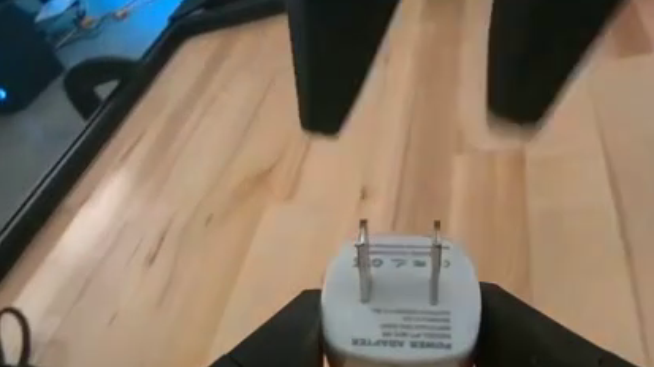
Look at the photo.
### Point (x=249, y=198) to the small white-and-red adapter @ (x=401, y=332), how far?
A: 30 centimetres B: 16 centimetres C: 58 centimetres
A

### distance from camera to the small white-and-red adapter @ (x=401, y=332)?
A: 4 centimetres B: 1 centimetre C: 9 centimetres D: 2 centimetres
C

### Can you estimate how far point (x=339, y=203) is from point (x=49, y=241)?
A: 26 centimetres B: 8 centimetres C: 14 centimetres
A

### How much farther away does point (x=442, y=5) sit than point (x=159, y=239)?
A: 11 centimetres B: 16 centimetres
A

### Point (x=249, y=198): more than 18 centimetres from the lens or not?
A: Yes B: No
A

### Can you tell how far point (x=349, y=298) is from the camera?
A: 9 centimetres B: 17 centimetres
A

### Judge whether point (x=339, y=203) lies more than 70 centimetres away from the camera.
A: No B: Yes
A

